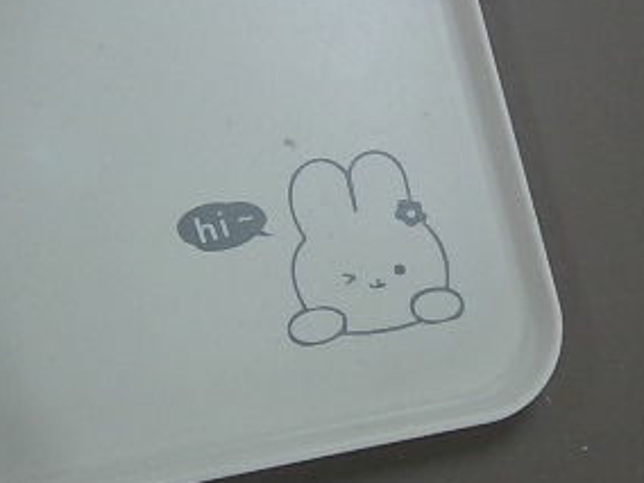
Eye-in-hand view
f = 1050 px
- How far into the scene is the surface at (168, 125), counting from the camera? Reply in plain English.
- 13.9 inches from the camera.
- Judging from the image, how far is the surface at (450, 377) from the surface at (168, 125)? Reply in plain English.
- They're about 4.9 inches apart.
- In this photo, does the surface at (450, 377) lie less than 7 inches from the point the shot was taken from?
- nope
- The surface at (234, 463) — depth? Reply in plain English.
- Roughly 12.5 inches.
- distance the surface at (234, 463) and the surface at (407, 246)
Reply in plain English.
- Straight line: 3.6 inches.
